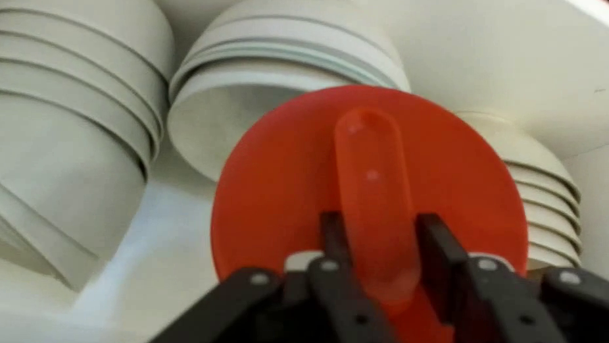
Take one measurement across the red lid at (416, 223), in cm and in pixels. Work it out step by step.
Real size: about 11.2 cm
Endpoints: (231, 154), (524, 264)
Apparent size = sqrt((524 - 231)^2 + (264 - 154)^2) = 313 px
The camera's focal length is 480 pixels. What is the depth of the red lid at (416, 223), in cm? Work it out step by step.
Depth = focal length * real size / apparent size = 480 * 11.2 / 313 = 17.2 cm
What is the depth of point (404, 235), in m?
0.157
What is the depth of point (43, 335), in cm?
38.4
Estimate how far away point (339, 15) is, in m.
0.308
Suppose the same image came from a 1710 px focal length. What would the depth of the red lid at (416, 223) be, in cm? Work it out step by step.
Depth = focal length * real size / apparent size = 1710 * 11.2 / 313 = 61.2 cm
